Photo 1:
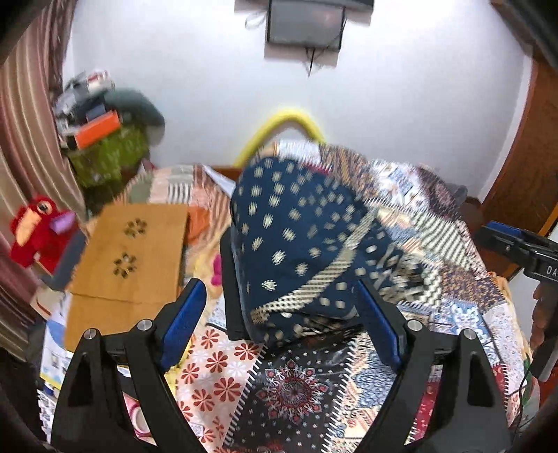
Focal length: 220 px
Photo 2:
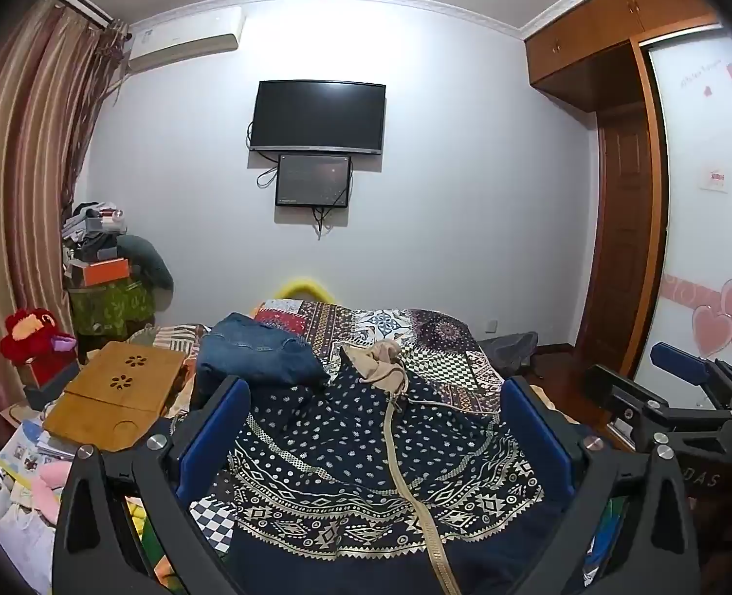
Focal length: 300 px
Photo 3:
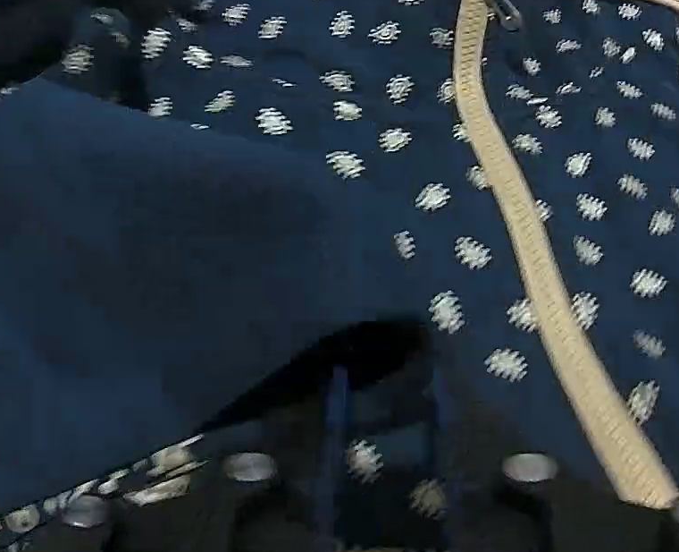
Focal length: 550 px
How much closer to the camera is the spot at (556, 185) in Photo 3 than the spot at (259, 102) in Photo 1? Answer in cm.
92.7 cm
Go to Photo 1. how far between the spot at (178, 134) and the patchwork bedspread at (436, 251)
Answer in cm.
~150.8 cm
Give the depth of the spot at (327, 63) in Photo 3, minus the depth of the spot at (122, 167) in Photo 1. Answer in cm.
-76.8 cm
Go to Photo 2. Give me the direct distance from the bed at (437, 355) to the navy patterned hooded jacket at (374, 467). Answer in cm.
~51.2 cm
